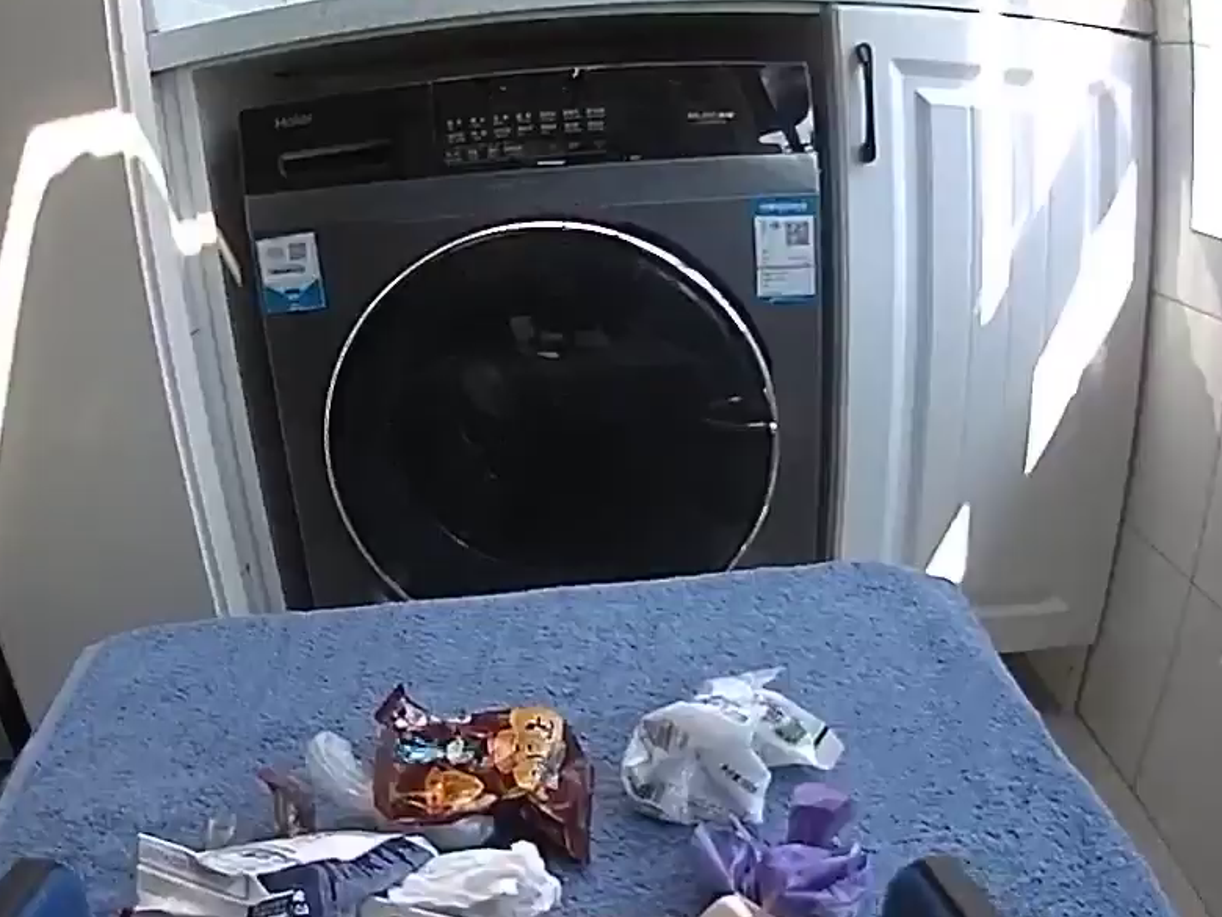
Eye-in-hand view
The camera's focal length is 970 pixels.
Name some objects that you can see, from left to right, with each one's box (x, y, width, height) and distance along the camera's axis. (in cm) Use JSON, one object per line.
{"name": "black washing machine", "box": [240, 61, 592, 546], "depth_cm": 94.0}
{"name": "white plastic bag", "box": [304, 730, 78, 99], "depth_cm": 43.0}
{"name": "red snack wrapper", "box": [373, 687, 219, 177], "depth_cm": 42.9}
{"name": "white plastic wrapper", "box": [622, 669, 222, 156], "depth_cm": 43.2}

